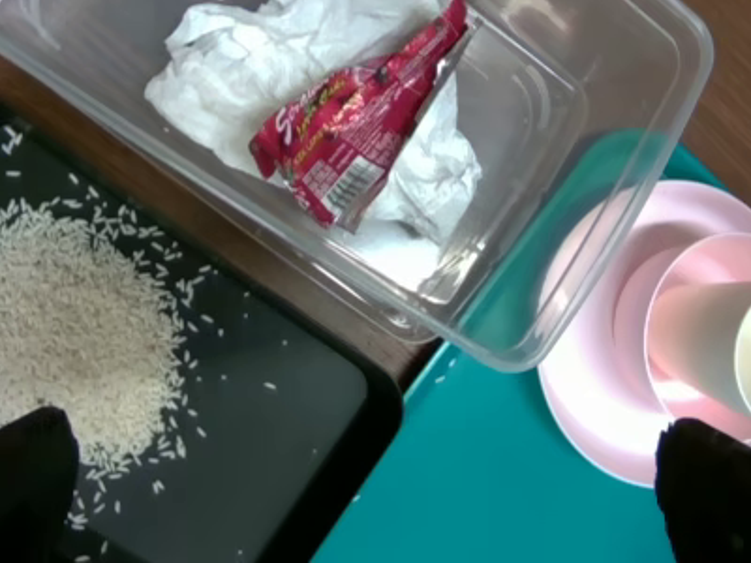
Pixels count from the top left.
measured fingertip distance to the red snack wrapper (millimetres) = 218
